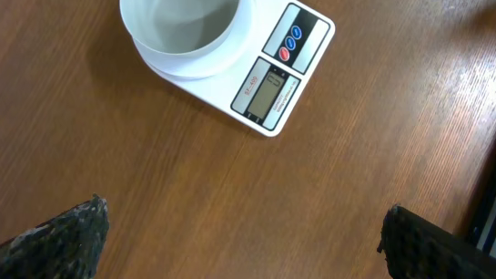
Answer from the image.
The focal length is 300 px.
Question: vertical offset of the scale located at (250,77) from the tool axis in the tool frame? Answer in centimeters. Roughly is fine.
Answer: 4cm down

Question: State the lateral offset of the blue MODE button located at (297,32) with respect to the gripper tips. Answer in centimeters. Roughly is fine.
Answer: 5cm to the right

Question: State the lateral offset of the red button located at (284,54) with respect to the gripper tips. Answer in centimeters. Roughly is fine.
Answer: 4cm to the right

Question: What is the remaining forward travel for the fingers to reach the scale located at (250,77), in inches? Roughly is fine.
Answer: 10in

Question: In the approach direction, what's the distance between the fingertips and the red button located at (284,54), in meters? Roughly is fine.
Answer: 0.26m

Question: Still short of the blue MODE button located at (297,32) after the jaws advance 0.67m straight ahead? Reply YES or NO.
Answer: NO

